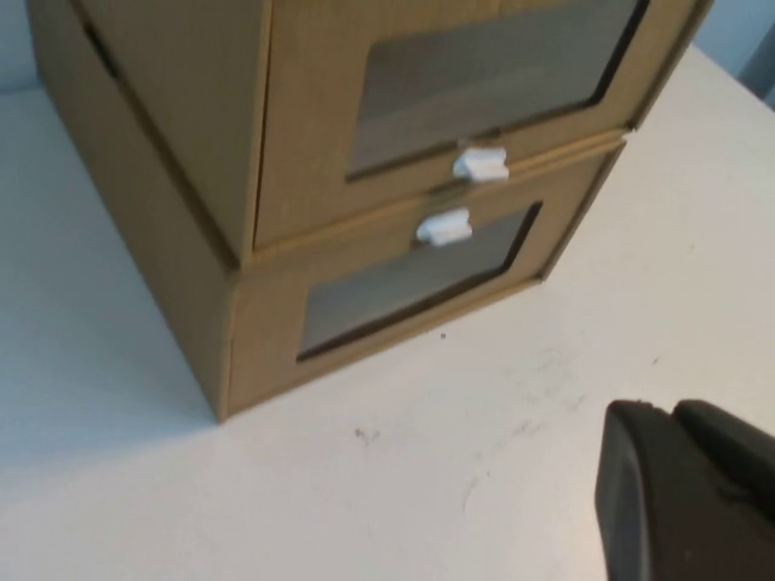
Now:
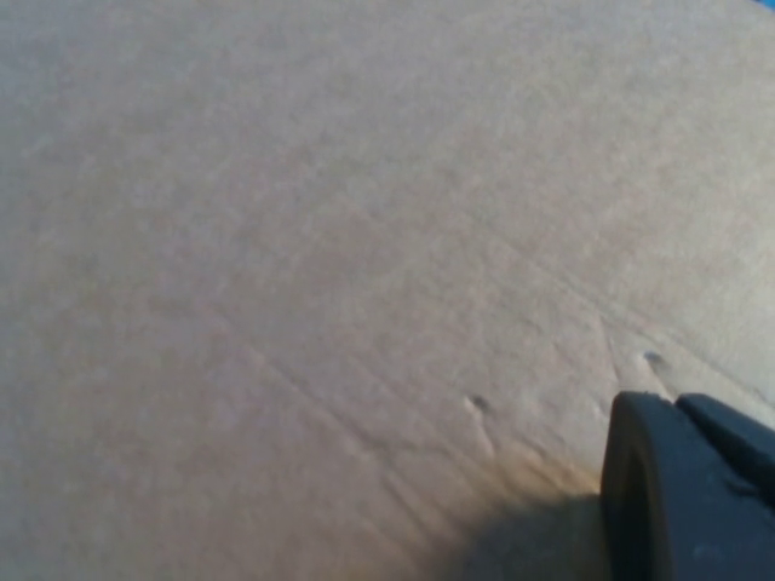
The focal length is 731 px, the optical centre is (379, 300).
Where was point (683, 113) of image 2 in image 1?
out of view
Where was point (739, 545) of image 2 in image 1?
on the gripper
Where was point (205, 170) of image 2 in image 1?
out of view
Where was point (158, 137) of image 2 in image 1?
out of view
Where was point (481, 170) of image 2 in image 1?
out of view
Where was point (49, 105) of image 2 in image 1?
out of view
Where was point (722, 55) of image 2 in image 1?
out of view
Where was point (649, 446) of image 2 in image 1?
on the gripper
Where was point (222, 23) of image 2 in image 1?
out of view
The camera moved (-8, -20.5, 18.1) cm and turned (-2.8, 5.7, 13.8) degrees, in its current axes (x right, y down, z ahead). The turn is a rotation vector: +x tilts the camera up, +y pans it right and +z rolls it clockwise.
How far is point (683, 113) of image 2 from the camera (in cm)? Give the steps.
Match in image 1: out of view, so can't triangulate
Estimated depth ≈ 19.6 cm
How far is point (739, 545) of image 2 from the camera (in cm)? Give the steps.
Match in image 1: it moves with the camera, so can't triangulate
Estimated depth ≈ 7.5 cm
